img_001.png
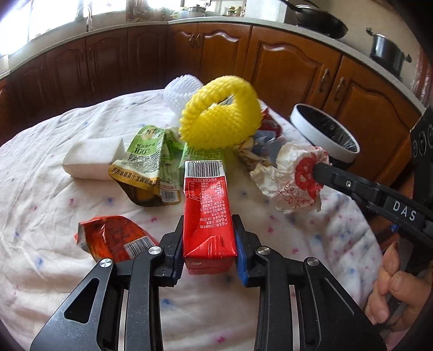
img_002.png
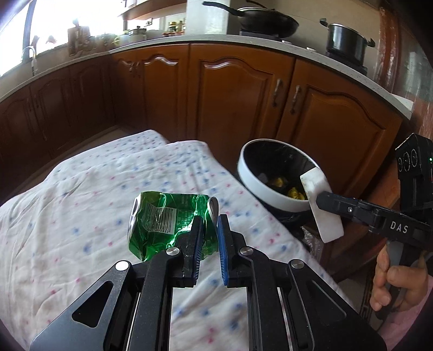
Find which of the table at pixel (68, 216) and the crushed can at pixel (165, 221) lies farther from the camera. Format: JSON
{"estimate": "table"}

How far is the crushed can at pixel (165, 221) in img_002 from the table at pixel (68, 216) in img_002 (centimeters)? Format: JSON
{"estimate_cm": 22.7}

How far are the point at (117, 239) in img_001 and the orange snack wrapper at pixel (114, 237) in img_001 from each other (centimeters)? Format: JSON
{"estimate_cm": 0.3}

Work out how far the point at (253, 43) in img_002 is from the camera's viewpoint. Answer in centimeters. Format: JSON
{"estimate_cm": 41.6}

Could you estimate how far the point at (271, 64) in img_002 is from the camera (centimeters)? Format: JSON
{"estimate_cm": 44.4}

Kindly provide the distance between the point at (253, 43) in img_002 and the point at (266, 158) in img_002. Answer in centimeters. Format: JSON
{"estimate_cm": 40.8}

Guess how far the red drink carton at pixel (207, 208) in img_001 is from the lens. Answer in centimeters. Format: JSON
{"estimate_cm": 10.0}

